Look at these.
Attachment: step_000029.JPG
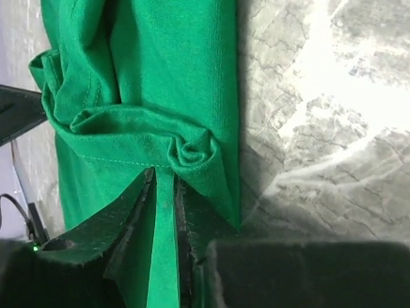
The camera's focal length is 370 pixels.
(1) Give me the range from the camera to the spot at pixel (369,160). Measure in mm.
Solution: The camera is 86 millimetres from the spot at pixel (369,160).
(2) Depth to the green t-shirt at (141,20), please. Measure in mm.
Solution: It's about 141 millimetres away.
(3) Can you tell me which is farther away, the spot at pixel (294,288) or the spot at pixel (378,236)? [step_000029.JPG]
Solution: Farther: the spot at pixel (378,236)
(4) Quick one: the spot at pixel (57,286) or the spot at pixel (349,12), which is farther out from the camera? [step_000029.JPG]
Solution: The spot at pixel (349,12) is deeper.
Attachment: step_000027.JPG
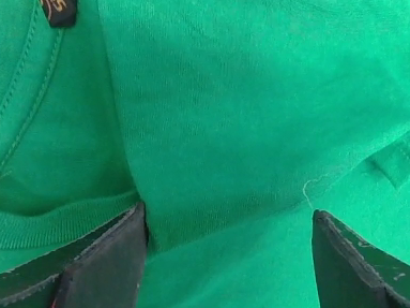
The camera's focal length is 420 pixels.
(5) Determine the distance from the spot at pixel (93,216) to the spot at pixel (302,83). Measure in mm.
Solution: ~102 millimetres
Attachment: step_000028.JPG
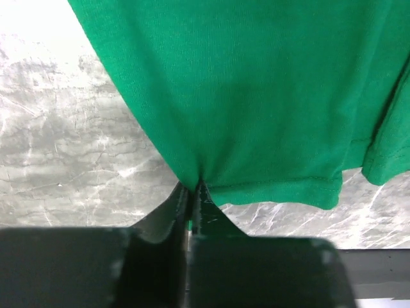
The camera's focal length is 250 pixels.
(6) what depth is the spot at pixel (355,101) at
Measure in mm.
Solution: It's about 113 millimetres away.
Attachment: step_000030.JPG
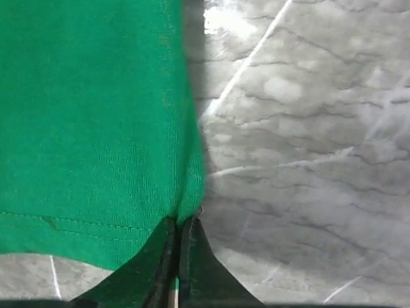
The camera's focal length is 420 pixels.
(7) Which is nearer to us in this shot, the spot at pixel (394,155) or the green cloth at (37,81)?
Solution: The spot at pixel (394,155), by the look of it.
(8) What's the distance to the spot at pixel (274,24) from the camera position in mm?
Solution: Roughly 108 millimetres from the viewpoint.
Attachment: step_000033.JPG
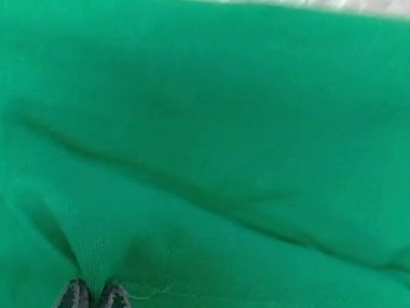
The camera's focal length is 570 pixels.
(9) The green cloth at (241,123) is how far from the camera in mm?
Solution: I'd say 188 millimetres.
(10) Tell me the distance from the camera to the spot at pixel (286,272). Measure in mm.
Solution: Somewhere near 192 millimetres.
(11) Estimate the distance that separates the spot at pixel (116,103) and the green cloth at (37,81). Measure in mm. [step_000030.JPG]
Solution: About 29 millimetres.
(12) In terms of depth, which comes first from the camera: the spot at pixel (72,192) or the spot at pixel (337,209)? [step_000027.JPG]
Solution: The closer one is the spot at pixel (72,192).
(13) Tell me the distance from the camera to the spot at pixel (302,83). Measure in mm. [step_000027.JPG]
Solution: It's roughly 181 millimetres from the lens.
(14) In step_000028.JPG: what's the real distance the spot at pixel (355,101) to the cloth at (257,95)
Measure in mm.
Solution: About 45 millimetres.
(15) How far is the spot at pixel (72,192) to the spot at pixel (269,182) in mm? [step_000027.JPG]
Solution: 74 millimetres
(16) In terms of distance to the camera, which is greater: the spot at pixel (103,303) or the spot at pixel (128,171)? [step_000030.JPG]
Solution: The spot at pixel (128,171) is further away.
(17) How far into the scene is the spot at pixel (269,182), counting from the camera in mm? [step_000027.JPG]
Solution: About 162 millimetres from the camera.
